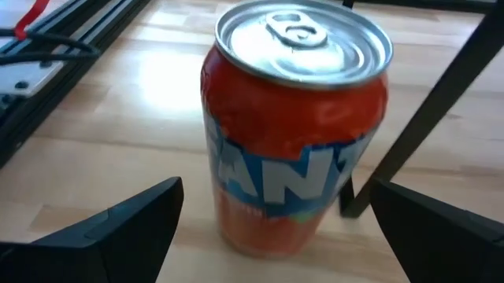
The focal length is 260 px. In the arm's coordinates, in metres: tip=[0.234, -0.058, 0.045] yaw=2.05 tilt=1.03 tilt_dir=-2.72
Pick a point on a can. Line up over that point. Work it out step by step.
Can: at (295, 125)
Going straight down, the gripper lands at: (277, 188)
Offset right in the picture ≈ -0.002 m
Offset up in the picture ≈ -0.004 m
Picture right, in the arm's axes = (cos(yaw), sin(yaw)) = (cos(2.05), sin(2.05)) = (-0.461, 0.887)
Picture up, in the arm's axes = (-sin(yaw), cos(yaw)) = (-0.887, -0.461)
Move = offset right × picture right + offset up × picture up = -0.002 × (-0.461, 0.887) + (-0.004) × (-0.887, -0.461) = (0.004, 0.000) m
New position = tip + move = (0.234, -0.058) + (0.004, 0.000) = (0.238, -0.058) m
Length of the move = √(0.004² + 0.000²) = 0.004 m
Lined up before moving (within 0.02 m)? 0.004 < 0.02, so yes
